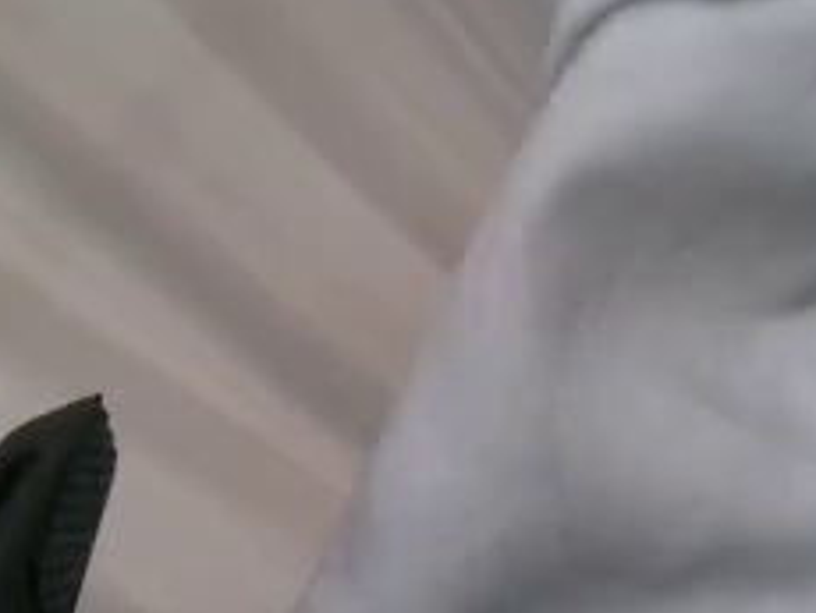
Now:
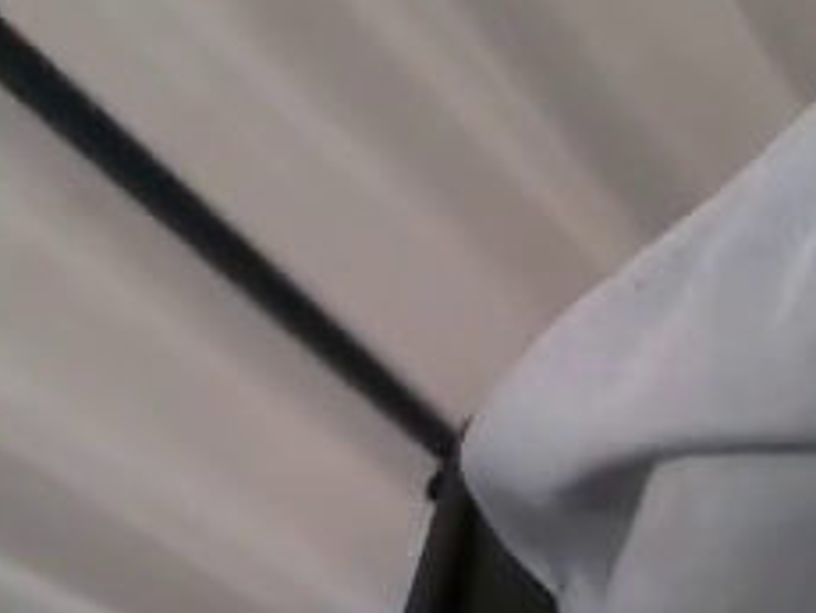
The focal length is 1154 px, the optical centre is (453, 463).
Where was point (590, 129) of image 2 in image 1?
[291, 361]
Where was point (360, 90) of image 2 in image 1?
[60, 364]
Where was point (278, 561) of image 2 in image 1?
out of view
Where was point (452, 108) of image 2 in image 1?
[154, 365]
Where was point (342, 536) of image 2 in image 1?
out of view
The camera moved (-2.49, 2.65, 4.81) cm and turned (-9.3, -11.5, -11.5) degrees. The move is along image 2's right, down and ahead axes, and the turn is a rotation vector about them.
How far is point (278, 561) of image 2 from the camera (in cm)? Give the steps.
Match in image 1: out of view, so can't triangulate
Depth by eye ~ 154.1 cm
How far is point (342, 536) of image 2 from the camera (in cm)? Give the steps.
Match in image 1: out of view, so can't triangulate
Depth by eye ~ 154.6 cm
